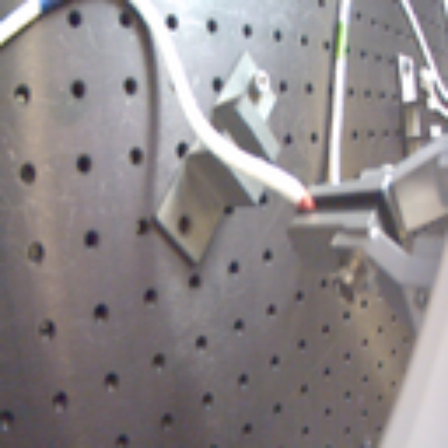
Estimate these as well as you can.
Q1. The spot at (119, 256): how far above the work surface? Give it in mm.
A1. 0 mm

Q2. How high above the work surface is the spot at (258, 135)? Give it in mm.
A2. 27 mm

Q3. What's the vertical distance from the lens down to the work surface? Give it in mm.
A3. 149 mm

